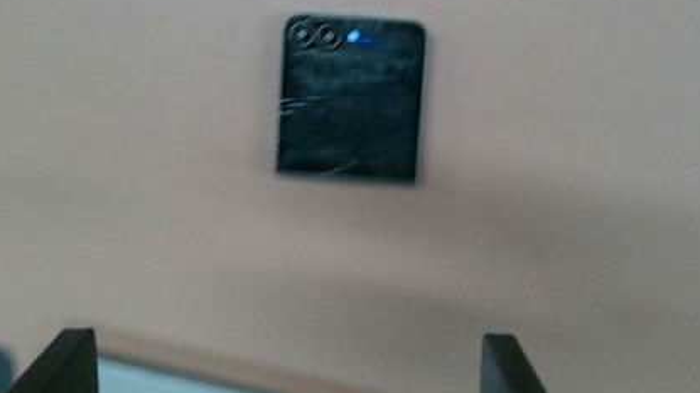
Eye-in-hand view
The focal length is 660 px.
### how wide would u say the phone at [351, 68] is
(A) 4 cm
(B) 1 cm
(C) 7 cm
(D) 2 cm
C

